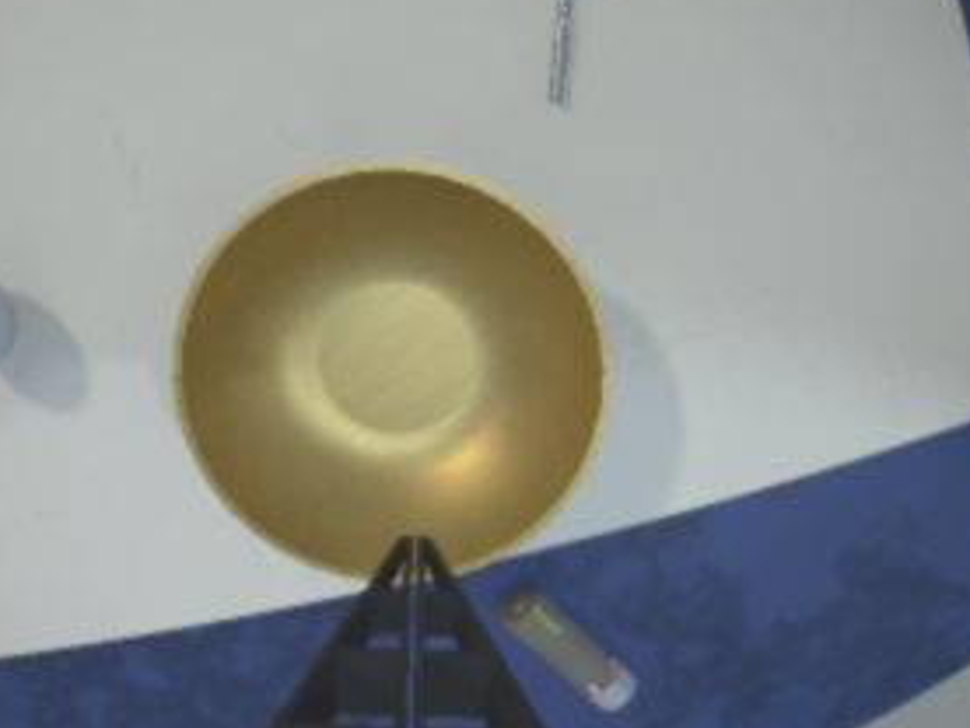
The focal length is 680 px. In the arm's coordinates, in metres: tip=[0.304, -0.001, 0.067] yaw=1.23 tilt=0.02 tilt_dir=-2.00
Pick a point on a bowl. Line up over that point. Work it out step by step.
Bowl: at (393, 369)
Going straight down, the gripper lands at: (425, 391)
Gap right in the image ≈ -0.011 m
Gap up in the image ≈ 0.008 m
Image right, in the arm's axes = (cos(yaw), sin(yaw)) = (cos(1.23), sin(1.23)) = (0.334, 0.942)
Image up, in the arm's axes = (-sin(yaw), cos(yaw)) = (-0.942, 0.334)
Move = gap right * image right + gap up * image up = -0.011 * (0.334, 0.942) + 0.008 * (-0.942, 0.334) = (-0.011, -0.008) m
Goal = tip + move = (0.304, -0.001) + (-0.011, -0.008) = (0.293, -0.009) m
Distance to move = sqrt((-0.011)^2 + (-0.008)^2) = 0.014 m
Lined up already (within 0.02 m)? 0.014 < 0.02, so yes
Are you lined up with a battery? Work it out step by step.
Battery: at (569, 645)
Going straight down, the gripper lands at: (425, 391)
Gap right in the image ≈ 0.062 m
Gap up in the image ≈ -0.099 m
Image right, in the arm's axes = (cos(yaw), sin(yaw)) = (cos(1.23), sin(1.23)) = (0.334, 0.942)
Image up, in the arm's axes = (-sin(yaw), cos(yaw)) = (-0.942, 0.334)
Move = gap right * image right + gap up * image up = 0.062 * (0.334, 0.942) + (-0.099) * (-0.942, 0.334) = (0.114, 0.025) m
Goal = tip + move = (0.304, -0.001) + (0.114, 0.025) = (0.418, 0.024) m
Distance to move = sqrt(0.114^2 + 0.025^2) = 0.117 m
Lined up (within 0.02 m)? 0.117 >= 0.02, so no
